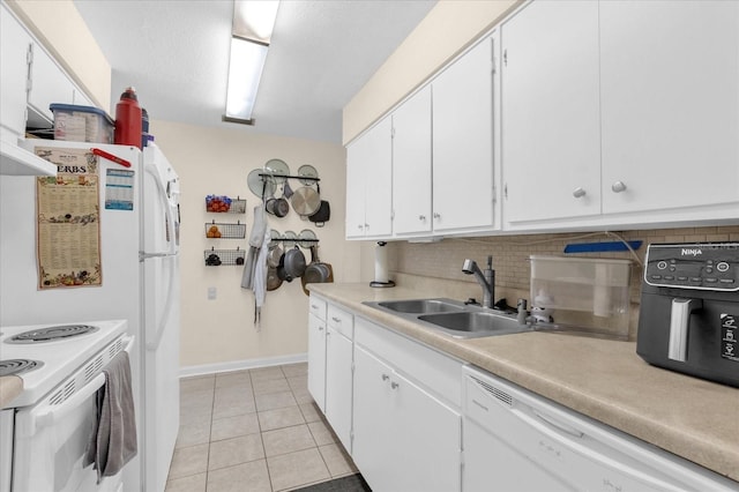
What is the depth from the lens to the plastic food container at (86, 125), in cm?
156.2
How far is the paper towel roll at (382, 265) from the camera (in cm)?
299.2
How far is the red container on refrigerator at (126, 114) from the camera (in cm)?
167.5
